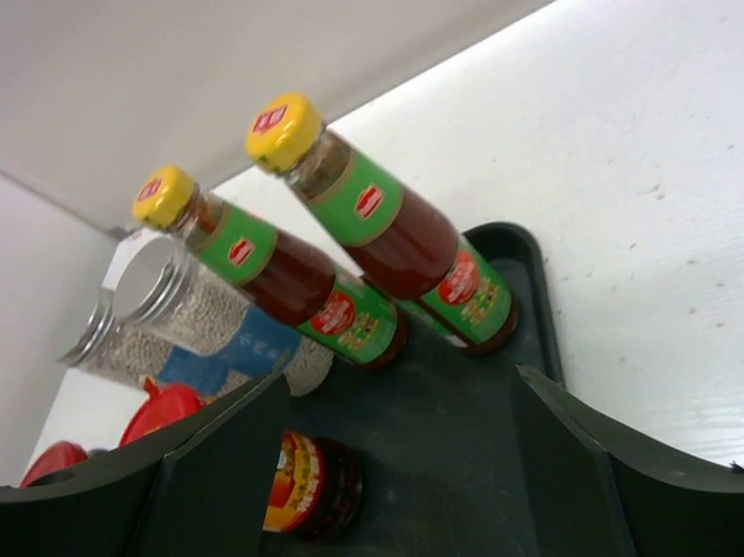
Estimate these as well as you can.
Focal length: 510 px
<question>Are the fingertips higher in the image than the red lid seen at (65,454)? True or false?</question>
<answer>true</answer>
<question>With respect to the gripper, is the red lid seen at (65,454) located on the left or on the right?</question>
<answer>left</answer>
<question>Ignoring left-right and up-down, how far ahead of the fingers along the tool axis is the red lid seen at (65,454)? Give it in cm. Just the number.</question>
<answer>4.7</answer>
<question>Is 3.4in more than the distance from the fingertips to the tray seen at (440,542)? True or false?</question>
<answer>false</answer>
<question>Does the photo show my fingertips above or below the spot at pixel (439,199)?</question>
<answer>below</answer>
